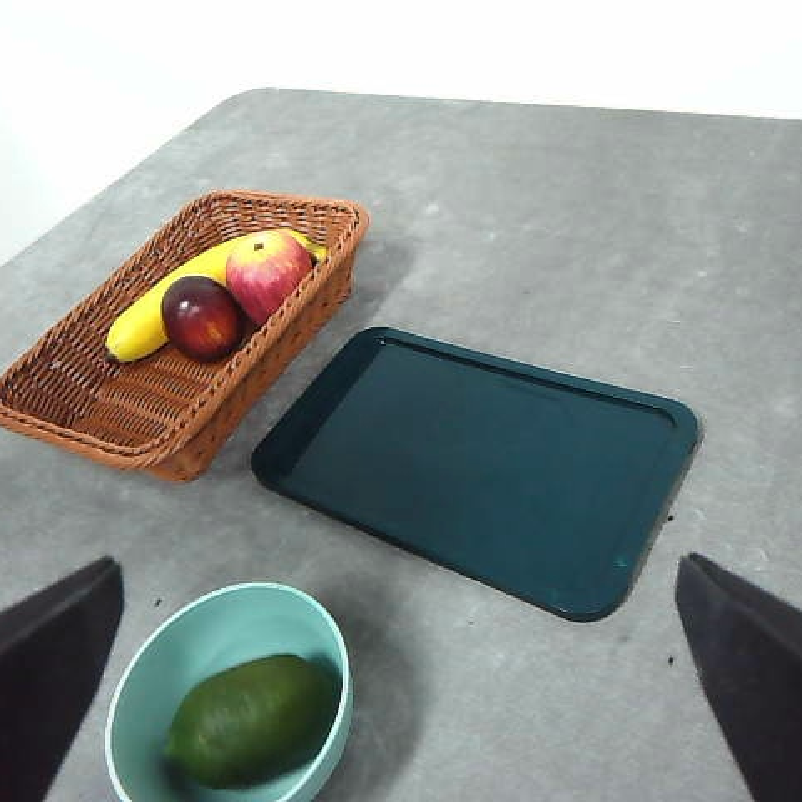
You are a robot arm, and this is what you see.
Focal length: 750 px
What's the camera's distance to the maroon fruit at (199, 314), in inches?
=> 22.6 inches.
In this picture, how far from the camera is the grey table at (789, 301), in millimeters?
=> 535 millimeters.
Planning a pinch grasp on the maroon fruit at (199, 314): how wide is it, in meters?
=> 0.060 meters.
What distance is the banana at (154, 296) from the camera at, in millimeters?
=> 618 millimeters.
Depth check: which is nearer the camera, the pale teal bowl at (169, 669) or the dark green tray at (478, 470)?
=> The pale teal bowl.
